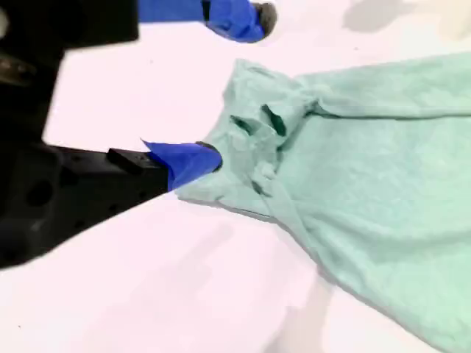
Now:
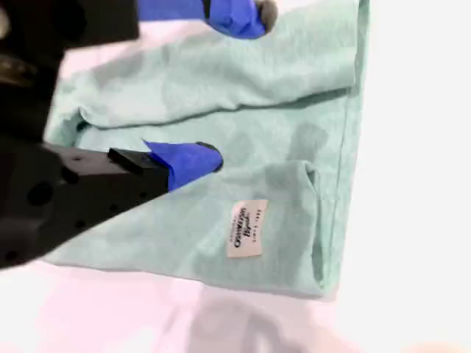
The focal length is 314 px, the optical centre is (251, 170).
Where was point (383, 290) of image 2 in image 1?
out of view
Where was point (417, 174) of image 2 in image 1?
out of view
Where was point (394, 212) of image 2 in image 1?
out of view
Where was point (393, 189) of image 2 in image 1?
out of view
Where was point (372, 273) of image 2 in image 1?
out of view
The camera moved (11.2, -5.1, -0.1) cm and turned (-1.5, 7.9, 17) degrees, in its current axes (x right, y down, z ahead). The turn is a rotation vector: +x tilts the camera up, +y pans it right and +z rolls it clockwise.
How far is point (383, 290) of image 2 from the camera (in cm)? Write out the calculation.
In image 1: out of view, so can't triangulate
Depth ≈ 13.0 cm
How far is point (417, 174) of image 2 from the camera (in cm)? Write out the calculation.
In image 1: out of view, so can't triangulate
Depth ≈ 13.1 cm
